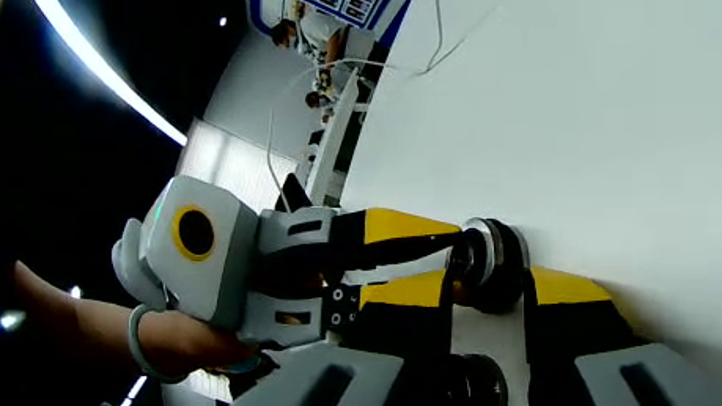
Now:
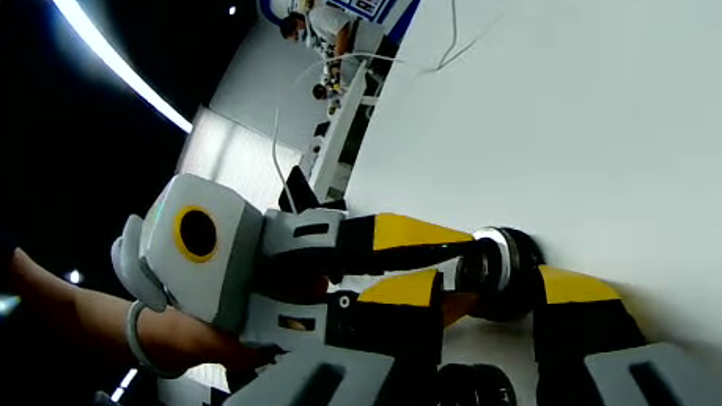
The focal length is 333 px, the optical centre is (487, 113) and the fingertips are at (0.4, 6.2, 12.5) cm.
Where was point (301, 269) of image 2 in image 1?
[296, 267]
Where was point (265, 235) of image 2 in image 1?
[260, 234]
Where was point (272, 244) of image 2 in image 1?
[268, 243]
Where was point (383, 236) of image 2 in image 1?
[373, 230]
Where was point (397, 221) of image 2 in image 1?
[386, 214]
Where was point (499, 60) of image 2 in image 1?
[481, 62]
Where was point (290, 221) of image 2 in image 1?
[284, 219]
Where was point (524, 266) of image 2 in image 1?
[508, 255]
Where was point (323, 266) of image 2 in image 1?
[319, 264]
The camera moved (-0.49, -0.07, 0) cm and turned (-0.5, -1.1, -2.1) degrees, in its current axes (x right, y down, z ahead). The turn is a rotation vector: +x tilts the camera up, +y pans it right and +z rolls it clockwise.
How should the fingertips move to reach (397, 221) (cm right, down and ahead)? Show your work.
Same point in image 1: (386, 214)
Lens distortion: too large to triangulate
Depth ≈ 13.9 cm
Right of the camera ≈ -4.0 cm
Down from the camera ≈ 4.8 cm
Offset = (right, down, depth) - fingertips = (-4.0, 4.8, 13.9) - (0.4, 6.2, 12.5) = (-4.4, -1.4, 1.4) cm
Between the fingers? maybe
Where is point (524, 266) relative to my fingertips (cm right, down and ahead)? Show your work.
Same point in image 1: (508, 255)
Lens distortion: too large to triangulate
Depth ≈ 12.0 cm
Right of the camera ≈ 1.4 cm
Down from the camera ≈ 6.0 cm
Offset = (right, down, depth) - fingertips = (1.4, 6.0, 12.0) - (0.4, 6.2, 12.5) = (1.0, -0.2, -0.5) cm
Between the fingers? yes
